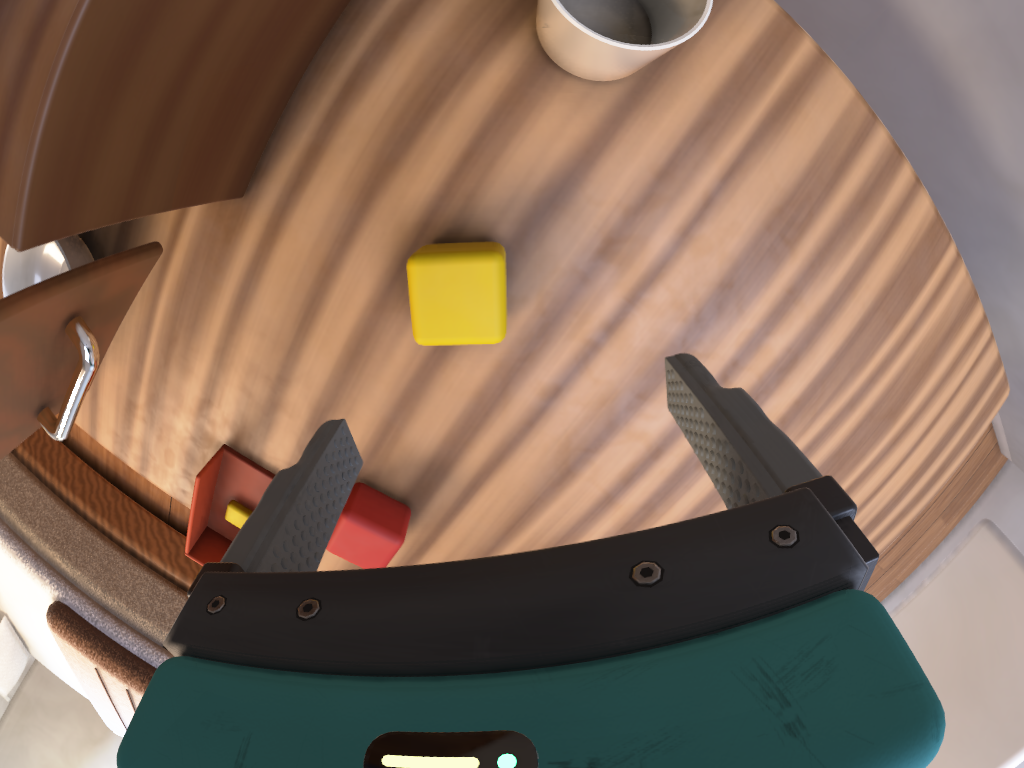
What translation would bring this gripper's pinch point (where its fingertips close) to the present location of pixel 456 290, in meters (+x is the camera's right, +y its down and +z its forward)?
(-0.030, -0.065, 0.111)

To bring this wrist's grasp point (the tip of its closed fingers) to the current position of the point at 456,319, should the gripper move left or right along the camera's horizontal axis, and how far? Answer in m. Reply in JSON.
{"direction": "left", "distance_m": 0.031}

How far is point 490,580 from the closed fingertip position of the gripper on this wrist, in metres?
0.09

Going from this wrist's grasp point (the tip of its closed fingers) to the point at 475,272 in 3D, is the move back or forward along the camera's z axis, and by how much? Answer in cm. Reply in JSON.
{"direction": "forward", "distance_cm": 10.7}

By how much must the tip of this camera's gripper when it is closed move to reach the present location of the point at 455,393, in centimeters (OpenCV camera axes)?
(-4.1, -0.3, 19.7)

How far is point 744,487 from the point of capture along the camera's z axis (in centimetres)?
8.8

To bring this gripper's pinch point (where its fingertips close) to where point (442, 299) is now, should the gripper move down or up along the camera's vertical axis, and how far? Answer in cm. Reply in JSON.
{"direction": "up", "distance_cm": 6.1}

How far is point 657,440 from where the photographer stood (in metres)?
0.37

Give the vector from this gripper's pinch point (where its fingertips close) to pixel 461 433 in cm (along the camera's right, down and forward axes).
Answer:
(-3.8, 3.0, 21.2)

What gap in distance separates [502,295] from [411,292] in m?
0.06

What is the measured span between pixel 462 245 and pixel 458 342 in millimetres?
63

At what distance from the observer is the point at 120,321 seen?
0.21m

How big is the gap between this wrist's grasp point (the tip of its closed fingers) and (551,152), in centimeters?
20.5

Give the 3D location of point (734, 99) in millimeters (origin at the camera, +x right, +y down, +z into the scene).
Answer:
(157, -201, 250)

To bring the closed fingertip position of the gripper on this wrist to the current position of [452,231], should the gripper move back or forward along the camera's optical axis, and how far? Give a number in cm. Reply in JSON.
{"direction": "forward", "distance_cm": 14.3}

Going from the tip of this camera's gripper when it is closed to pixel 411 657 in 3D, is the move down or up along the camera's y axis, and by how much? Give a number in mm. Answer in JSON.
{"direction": "down", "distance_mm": 25}

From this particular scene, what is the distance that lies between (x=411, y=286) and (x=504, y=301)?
0.187 feet

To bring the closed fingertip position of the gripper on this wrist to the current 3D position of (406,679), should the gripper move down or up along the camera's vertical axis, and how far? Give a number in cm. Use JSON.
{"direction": "down", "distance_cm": 2.7}

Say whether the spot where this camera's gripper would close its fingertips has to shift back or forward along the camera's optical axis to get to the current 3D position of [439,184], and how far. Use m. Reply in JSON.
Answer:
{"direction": "forward", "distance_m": 0.129}

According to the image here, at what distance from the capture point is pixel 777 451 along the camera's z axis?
0.09 metres
